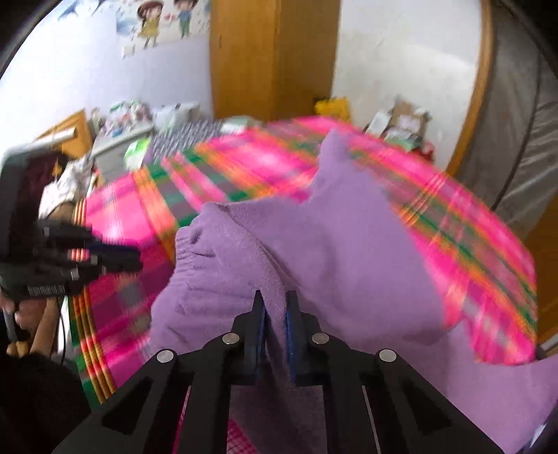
Distance from camera to point (173, 173) minus distance to point (452, 310): what is it (meters)?
0.159
what is distance of point (143, 145) to the camera
In meters, please.
0.612
Pick the farther one: point (362, 233) or point (215, 201).
point (215, 201)
Distance from camera to point (400, 85): does it exceed 2 meters?
no
How far into the scene is point (452, 269), counting from the camera (meters)?
0.219
How far is point (452, 269) located from point (143, 145) (meters)?
0.904
